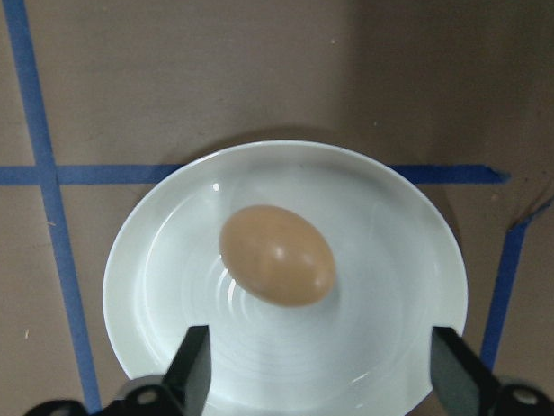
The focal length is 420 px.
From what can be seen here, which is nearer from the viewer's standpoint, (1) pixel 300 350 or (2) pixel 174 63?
(2) pixel 174 63

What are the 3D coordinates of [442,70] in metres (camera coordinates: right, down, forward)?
(0.075, -0.062, 0.187)

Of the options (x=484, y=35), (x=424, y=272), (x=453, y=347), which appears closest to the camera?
(x=453, y=347)

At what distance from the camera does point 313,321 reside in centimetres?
23.0

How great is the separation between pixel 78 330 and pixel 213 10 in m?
0.188

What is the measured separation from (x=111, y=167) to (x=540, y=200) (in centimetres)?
21.5

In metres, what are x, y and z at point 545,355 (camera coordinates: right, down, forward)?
(0.157, 0.086, 0.242)

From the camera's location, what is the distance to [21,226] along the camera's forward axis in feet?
0.715

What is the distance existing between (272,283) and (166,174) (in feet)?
0.249

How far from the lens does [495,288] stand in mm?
227

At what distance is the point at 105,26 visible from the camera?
0.183 m

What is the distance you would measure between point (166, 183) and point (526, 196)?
0.176 meters

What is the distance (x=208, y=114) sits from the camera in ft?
0.643

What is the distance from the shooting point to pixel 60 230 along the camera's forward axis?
0.218 m

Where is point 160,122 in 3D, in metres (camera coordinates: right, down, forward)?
(-0.055, -0.040, 0.198)

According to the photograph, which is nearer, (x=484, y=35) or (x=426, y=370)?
(x=484, y=35)

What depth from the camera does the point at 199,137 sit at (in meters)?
0.200

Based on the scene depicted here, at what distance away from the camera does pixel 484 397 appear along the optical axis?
0.341ft

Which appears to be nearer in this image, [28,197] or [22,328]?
[28,197]

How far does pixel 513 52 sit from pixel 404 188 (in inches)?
3.03

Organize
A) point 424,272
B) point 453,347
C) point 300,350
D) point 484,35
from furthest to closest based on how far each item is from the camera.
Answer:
point 300,350
point 424,272
point 484,35
point 453,347

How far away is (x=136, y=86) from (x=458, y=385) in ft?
0.571

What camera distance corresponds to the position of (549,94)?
190 mm
